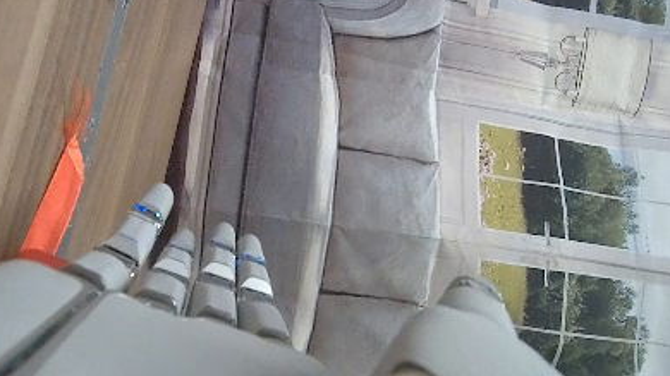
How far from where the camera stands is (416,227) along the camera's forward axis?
0.535 m

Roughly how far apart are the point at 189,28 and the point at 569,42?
0.576 m

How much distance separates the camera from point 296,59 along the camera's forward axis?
563 mm

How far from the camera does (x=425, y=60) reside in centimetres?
61.8

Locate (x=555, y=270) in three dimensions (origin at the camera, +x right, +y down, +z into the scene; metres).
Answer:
(0.302, 0.109, 0.571)

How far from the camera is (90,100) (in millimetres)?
235

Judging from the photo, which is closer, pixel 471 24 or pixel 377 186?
pixel 377 186

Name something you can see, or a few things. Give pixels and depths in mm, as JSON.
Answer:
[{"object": "orange strap", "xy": [55, 203], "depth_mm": 209}]

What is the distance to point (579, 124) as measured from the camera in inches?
26.16

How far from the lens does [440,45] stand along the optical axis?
2.055ft

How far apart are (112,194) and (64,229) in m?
0.086

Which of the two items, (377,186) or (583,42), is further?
(583,42)

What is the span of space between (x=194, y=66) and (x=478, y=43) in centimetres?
42.6

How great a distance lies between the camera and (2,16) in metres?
0.146

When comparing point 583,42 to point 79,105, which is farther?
point 583,42

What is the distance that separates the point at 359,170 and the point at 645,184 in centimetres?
44.6

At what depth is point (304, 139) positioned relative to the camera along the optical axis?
52.9 centimetres

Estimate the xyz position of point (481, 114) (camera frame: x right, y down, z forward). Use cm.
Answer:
(21.4, -9.8, 62.2)
